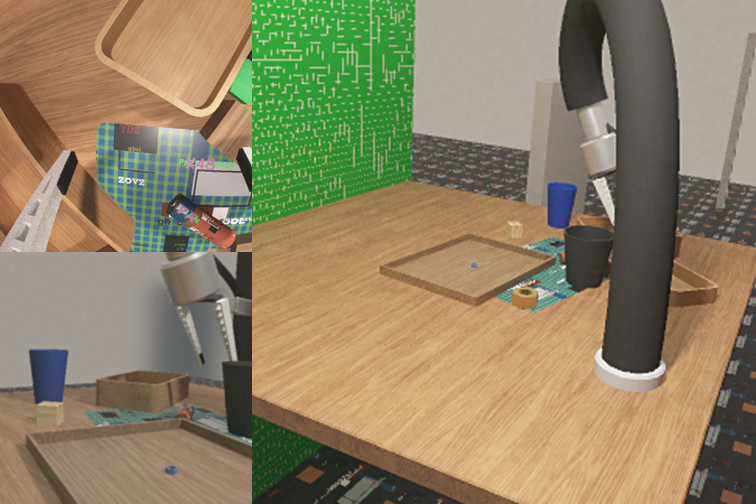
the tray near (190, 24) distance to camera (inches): 5
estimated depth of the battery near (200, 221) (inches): 6
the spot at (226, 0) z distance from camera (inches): 5
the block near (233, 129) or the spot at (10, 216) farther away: spot at (10, 216)
